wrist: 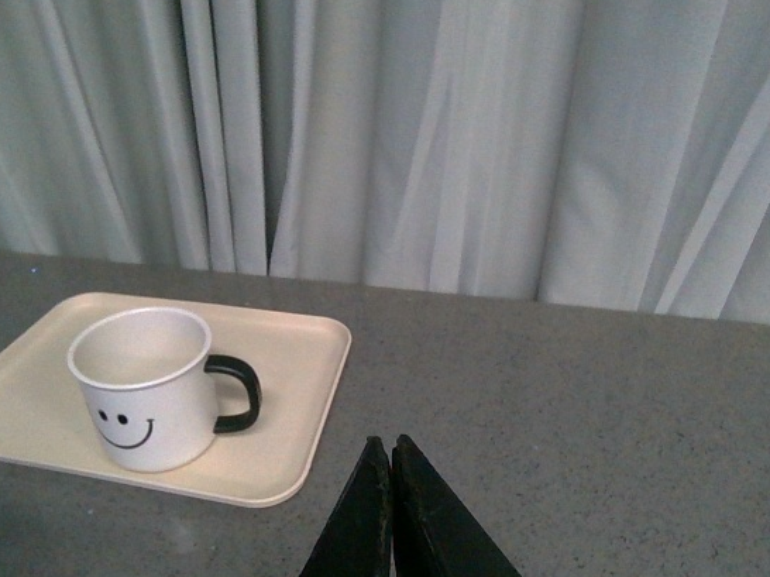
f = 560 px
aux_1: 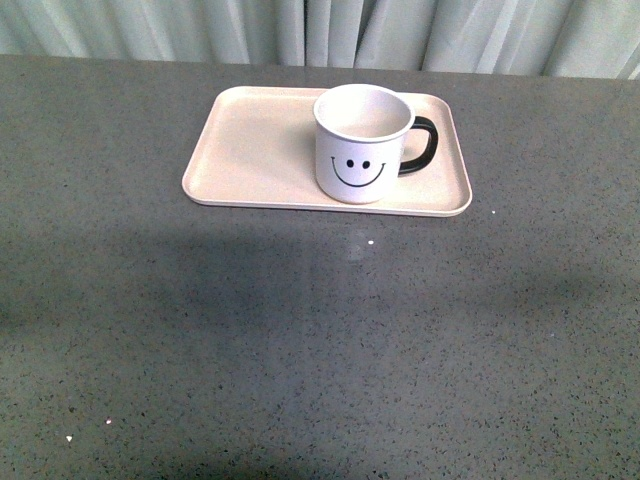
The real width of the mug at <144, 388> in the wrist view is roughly 89 millimeters.
